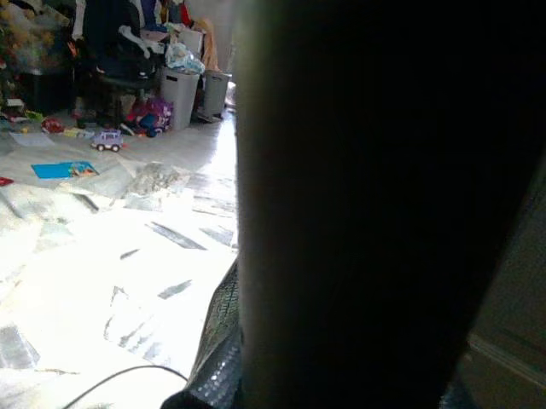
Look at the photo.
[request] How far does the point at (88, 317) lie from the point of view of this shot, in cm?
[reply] The camera is 102.9 centimetres from the point at (88, 317).
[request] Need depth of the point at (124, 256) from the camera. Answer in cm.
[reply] About 131.5 centimetres from the camera.
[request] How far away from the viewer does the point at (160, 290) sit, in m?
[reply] Somewhere near 1.194 metres.
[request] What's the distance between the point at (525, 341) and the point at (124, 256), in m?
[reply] I'd say 1.259 metres.
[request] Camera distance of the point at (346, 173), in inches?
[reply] Depth: 2.6 inches.
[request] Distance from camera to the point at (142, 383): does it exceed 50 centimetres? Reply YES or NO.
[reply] YES
